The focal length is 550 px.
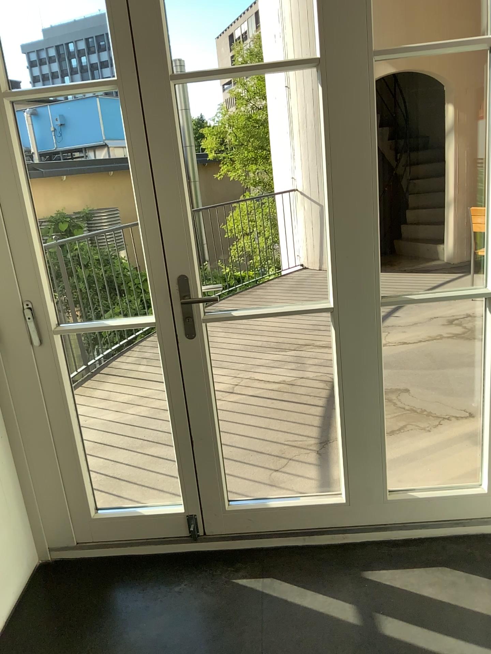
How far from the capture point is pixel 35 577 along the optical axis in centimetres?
211

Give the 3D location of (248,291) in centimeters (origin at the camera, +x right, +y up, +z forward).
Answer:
(1, 13, 207)

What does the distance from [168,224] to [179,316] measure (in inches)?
12.6

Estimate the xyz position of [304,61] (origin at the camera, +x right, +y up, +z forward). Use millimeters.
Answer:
(182, 832, 1719)

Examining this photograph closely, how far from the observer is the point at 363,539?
2.13 meters

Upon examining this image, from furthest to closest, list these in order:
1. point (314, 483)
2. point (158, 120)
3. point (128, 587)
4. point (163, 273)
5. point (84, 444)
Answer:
point (314, 483) > point (84, 444) > point (128, 587) > point (163, 273) > point (158, 120)

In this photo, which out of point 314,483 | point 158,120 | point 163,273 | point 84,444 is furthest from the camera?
point 314,483

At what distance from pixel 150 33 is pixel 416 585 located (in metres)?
2.01

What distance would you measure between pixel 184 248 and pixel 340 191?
21.5 inches

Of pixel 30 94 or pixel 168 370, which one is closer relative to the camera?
pixel 30 94

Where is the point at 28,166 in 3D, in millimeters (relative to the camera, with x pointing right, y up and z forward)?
(-995, 725, 2484)

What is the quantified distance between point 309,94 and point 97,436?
1923mm

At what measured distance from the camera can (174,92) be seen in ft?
5.60

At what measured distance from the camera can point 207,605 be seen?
1.89 meters

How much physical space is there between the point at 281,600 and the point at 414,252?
3.10 m

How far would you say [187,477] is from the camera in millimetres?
2104

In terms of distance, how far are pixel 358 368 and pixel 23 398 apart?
1228mm

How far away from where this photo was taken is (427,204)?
422 cm

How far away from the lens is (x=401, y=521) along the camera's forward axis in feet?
6.93

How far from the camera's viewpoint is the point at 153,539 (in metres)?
2.18

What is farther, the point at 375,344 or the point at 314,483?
the point at 314,483

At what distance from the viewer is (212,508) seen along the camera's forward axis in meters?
2.13

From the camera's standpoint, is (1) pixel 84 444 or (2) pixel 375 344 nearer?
(2) pixel 375 344
